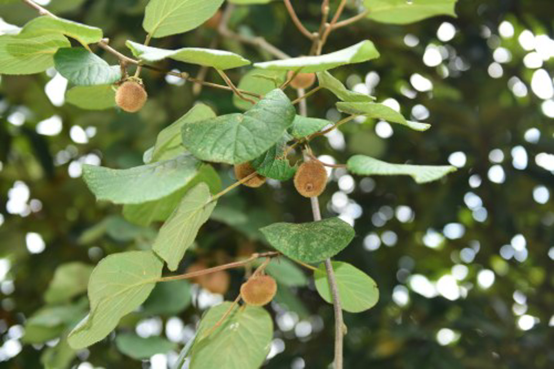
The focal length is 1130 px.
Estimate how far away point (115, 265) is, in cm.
128.8
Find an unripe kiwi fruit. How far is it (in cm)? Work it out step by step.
Location: (311, 179)
Opposite edges: (305, 197), (315, 160)
Apparent size = √((315 − 305)² + (197 − 160)²) = 38 px
Actual size ≈ 4.1 cm
Depth = focal length × actual size / apparent size = 1130 × 4.1 / 38 = 121.9 cm
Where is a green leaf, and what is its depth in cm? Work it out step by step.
Location: (324, 60)
Opposite edges: (255, 66), (378, 52)
Apparent size = √((378 − 255)² + (66 − 52)²) = 124 px
Actual size ≈ 12.1 cm
Depth = focal length × actual size / apparent size = 1130 × 12.1 / 124 = 110.3 cm
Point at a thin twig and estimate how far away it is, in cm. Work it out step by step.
Location: (219, 267)
Opposite edges: (156, 281), (280, 253)
Apparent size = √((280 − 156)² + (281 − 253)²) = 127 px
Actual size ≈ 14.1 cm
Depth = focal length × actual size / apparent size = 1130 × 14.1 / 127 = 125.5 cm
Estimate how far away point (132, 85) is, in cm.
122.2
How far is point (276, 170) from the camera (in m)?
1.209
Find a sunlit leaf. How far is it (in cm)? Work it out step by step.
Location: (397, 169)
Opposite edges: (346, 164), (455, 170)
Apparent size = √((455 − 346)² + (170 − 164)²) = 109 px
Actual size ≈ 11.4 cm
Depth = focal length × actual size / apparent size = 1130 × 11.4 / 109 = 118.2 cm
